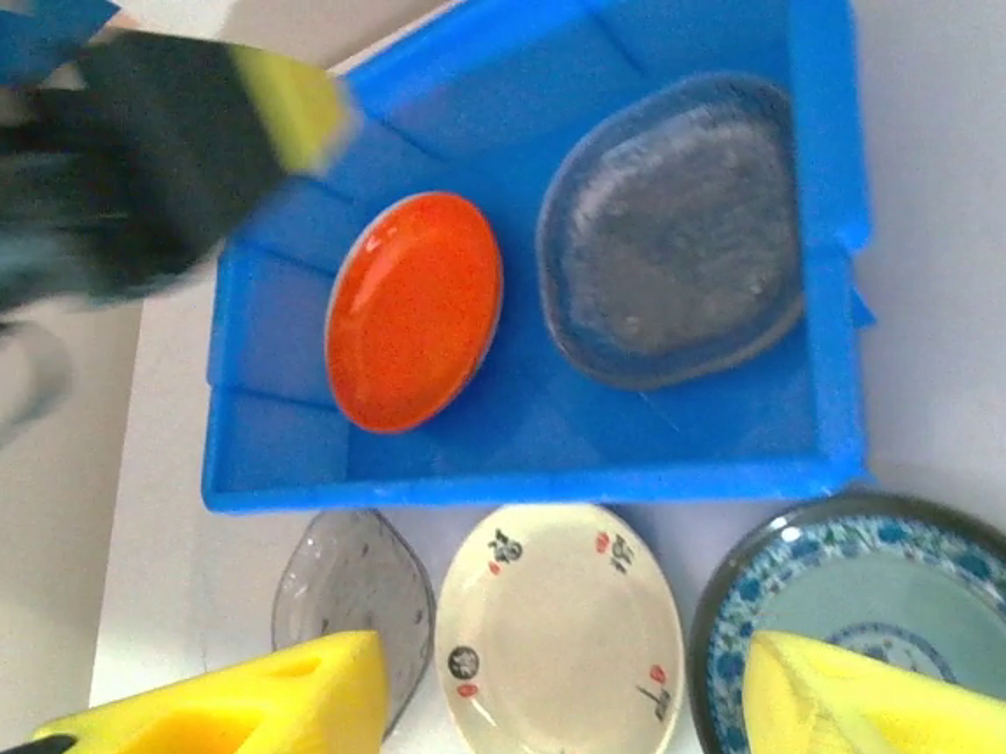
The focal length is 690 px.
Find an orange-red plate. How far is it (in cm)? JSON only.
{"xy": [413, 310], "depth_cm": 43.3}
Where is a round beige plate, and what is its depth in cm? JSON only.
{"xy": [557, 625], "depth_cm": 35.7}
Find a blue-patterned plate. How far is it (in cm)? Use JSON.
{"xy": [912, 585], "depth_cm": 26.4}
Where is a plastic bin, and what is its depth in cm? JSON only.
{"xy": [476, 105], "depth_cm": 39.0}
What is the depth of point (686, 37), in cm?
33.4
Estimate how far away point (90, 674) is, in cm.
70.7
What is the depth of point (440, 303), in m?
0.420
